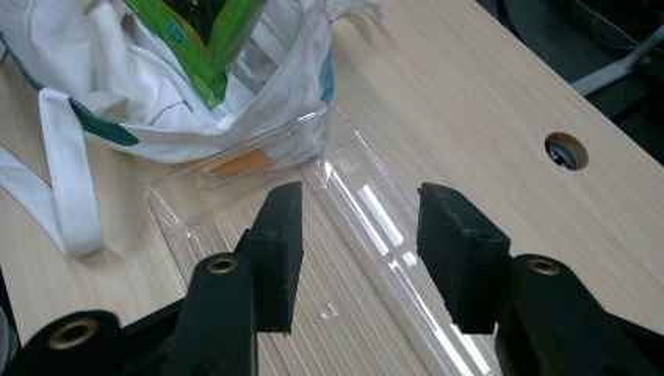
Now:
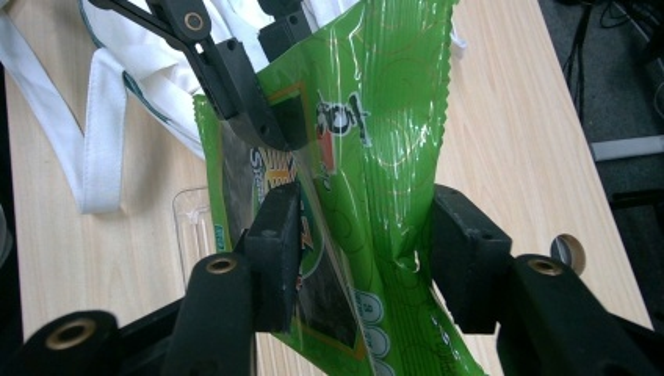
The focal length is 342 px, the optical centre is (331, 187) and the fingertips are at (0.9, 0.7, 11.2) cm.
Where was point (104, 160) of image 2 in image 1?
[74, 191]
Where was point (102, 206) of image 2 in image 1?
[86, 241]
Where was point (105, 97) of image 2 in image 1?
[61, 133]
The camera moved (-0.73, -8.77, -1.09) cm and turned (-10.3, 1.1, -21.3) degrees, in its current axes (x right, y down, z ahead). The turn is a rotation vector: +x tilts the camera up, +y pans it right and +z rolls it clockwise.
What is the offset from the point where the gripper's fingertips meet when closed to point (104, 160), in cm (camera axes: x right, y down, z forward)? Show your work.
Match in image 1: (74, 191)
Lens distortion: small
Corrected for the turn = (74, 191) rotated by (10.3, -1.1, 21.3) degrees = (82, 29)
Shift in y = 29 - 160 = -131 px
Pixels from centre = 29 - 187 = -158 px
Depth = (focal length * move down - pixels from centre * move ahead) / shift = (342 * (-8.77) - (-158) * (-1.09)) / (-131) = (-2999.34 - 172.22) / (-131) = -3171.56 / (-131) = 24.2 cm
Right of the camera ~ -16.3 cm
Down from the camera ~ -1.9 cm
Offset = (right, down, depth) - fingertips = (-16.3, -1.9, 24.2) - (0.9, 0.7, 11.2) = (-17.2, -2.6, 13.0) cm
Between the fingers? no
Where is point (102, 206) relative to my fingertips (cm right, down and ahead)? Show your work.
Match in image 1: (86, 241)
Lens distortion: small
Corrected for the turn = (86, 241) rotated by (10.3, -1.1, 21.3) degrees = (82, 85)
Shift in y = 85 - 206 = -121 px
Pixels from centre = 85 - 187 = -102 px
Depth = (focal length * move down - pixels from centre * move ahead) / shift = (342 * (-8.77) - (-102) * (-1.09)) / (-121) = (-2999.34 - 111.18) / (-121) = -3110.52 / (-121) = 25.7 cm
Right of the camera ~ -17.4 cm
Down from the camera ~ 1.4 cm
Offset = (right, down, depth) - fingertips = (-17.4, 1.4, 25.7) - (0.9, 0.7, 11.2) = (-18.3, 0.7, 14.5) cm
Between the fingers? no
